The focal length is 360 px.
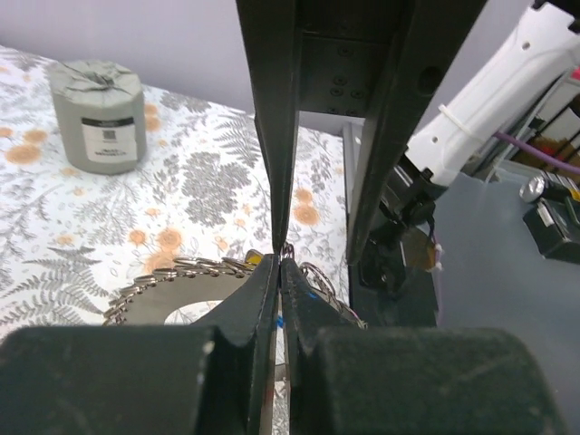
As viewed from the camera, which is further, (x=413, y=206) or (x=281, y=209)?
(x=413, y=206)

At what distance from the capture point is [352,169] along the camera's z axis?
65.2cm

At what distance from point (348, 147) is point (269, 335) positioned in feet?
2.149

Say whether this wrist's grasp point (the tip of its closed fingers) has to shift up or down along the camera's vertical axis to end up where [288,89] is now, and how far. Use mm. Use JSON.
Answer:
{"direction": "up", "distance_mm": 65}

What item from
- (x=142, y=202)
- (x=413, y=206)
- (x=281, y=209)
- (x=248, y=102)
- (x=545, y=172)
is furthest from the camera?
(x=545, y=172)

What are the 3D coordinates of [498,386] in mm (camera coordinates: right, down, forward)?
(18, 14, 30)

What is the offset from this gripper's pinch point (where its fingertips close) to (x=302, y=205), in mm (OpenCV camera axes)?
(31, -42, 407)

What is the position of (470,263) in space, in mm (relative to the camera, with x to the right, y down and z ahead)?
(304, 69, 571)

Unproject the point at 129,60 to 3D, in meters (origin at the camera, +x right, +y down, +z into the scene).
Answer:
(-0.288, -0.300, 0.660)

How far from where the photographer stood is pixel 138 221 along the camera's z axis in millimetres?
460

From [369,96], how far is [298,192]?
15.96 inches

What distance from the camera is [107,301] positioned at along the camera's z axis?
0.383 m

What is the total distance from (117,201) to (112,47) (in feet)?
1.153

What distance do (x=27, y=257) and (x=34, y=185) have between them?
11.4 centimetres

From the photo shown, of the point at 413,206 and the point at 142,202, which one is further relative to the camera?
the point at 142,202

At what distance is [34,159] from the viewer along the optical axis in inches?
18.98

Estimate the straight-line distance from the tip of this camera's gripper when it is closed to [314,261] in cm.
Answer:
34.7

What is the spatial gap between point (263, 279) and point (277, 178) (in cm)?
4.7

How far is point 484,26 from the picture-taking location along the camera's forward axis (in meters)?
0.585

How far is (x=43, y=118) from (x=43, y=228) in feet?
0.715

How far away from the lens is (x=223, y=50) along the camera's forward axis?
0.633 meters

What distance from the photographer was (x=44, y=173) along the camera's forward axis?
47.1cm

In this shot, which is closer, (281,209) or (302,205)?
(281,209)

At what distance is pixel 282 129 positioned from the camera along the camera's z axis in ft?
0.441

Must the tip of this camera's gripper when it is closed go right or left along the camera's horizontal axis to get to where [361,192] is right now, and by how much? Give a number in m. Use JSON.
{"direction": "right", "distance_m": 0.033}

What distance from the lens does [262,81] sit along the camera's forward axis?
127mm

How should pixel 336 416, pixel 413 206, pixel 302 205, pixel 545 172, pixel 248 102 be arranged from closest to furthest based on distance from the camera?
1. pixel 336 416
2. pixel 413 206
3. pixel 302 205
4. pixel 248 102
5. pixel 545 172
